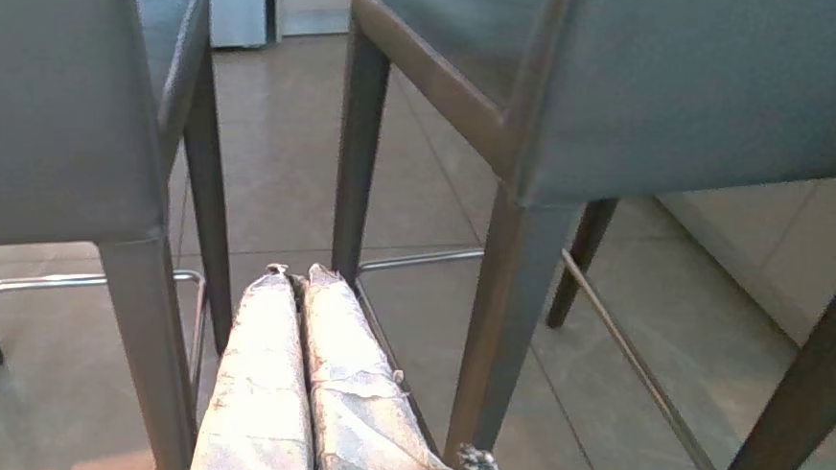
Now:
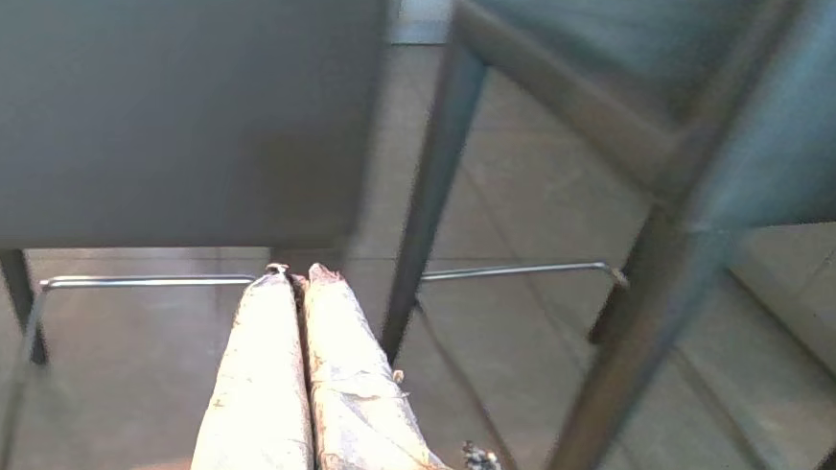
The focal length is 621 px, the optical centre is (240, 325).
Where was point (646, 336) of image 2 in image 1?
[502, 316]
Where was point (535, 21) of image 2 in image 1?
[413, 2]
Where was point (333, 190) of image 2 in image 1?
[124, 183]
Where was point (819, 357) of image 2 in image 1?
[785, 333]
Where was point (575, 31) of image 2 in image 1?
[447, 10]
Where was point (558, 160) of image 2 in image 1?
hidden
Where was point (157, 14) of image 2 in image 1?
out of view
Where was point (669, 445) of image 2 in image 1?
[620, 428]
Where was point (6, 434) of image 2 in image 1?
out of view
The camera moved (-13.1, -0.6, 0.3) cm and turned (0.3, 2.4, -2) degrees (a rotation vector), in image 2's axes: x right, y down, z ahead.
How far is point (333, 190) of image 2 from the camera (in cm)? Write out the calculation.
In image 1: (124, 183)
Lens distortion: small
Corrected for the turn = (124, 183) rotated by (-0.3, -2.4, 2) degrees = (102, 181)
Parallax in x = 102 - 333 = -231 px
Pixels from centre = 102 - 240 = -138 px
Depth = (focal length * move right - pixels from centre * move ahead) / parallax = (621 * (-13.1) - (-138) * 0.3) / (-231) = (-8135.1 - (-41.4)) / (-231) = -8093.7 / (-231) = 35.0 cm
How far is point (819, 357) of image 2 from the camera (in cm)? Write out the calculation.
In image 1: (785, 333)
Lens distortion: small
Corrected for the turn = (785, 333) rotated by (-0.3, -2.4, 2) degrees = (740, 354)
Parallax in x = 740 - 819 = -79 px
Pixels from centre = 740 - 240 = 500 px
Depth = (focal length * move right - pixels from centre * move ahead) / parallax = (621 * (-13.1) - 500 * 0.3) / (-79) = (-8135.1 - 150) / (-79) = -8285.1 / (-79) = 104.9 cm
